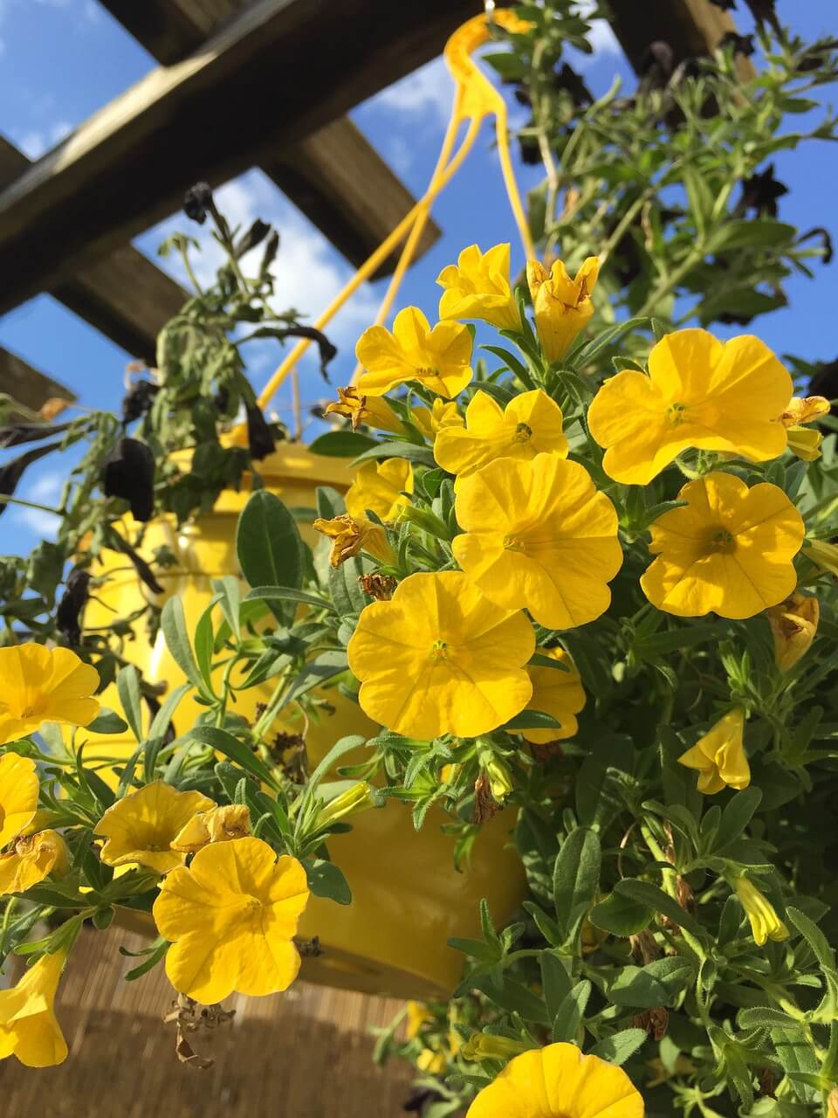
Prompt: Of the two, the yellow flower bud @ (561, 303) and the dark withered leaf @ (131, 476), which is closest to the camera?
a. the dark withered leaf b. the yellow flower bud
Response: b. the yellow flower bud

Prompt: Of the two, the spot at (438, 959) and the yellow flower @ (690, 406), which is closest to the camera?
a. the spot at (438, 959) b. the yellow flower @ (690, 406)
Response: b. the yellow flower @ (690, 406)

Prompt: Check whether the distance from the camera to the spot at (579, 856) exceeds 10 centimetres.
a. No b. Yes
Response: b. Yes

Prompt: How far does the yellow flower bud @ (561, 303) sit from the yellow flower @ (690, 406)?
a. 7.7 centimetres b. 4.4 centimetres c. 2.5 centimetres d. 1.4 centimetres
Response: b. 4.4 centimetres

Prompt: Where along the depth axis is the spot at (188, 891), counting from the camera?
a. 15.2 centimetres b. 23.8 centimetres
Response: b. 23.8 centimetres

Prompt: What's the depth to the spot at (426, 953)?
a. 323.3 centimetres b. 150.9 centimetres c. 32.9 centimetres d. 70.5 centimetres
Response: c. 32.9 centimetres

